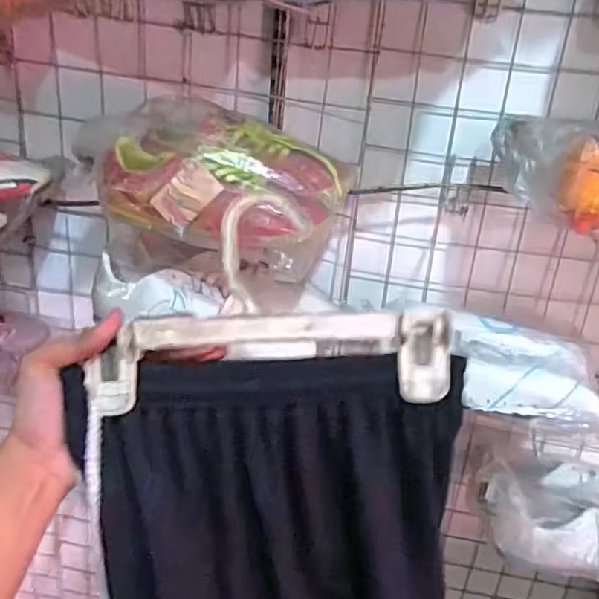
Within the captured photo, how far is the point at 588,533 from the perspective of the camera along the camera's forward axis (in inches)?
24.34

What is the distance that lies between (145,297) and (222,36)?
1.013 ft

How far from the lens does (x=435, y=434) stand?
38.0 centimetres

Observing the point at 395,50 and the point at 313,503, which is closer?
the point at 313,503

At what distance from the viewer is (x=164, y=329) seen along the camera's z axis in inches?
15.09

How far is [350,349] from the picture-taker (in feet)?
1.254

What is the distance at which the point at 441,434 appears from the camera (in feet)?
1.245

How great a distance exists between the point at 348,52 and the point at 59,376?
46.1 cm

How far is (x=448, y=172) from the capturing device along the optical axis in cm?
65.8

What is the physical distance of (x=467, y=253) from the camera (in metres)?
0.695

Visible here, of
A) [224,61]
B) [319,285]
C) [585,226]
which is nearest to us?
[585,226]

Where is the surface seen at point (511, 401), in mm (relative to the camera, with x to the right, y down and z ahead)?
(215, 103, 561)

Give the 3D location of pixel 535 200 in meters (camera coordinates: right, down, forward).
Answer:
(0.225, -0.094, 0.531)

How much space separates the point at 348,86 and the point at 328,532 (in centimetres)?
47.2

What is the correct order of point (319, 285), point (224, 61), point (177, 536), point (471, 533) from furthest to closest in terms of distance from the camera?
point (471, 533)
point (319, 285)
point (224, 61)
point (177, 536)

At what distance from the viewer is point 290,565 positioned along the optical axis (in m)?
0.406

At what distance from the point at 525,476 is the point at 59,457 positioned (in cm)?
55.4

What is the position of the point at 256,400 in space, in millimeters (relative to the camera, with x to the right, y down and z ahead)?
(-27, 68, 380)

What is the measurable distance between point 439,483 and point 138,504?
20.0cm

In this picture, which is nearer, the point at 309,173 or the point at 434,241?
the point at 309,173

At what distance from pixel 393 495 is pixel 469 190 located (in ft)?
1.312

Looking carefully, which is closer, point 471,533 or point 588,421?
point 588,421

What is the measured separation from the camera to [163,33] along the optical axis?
665 millimetres
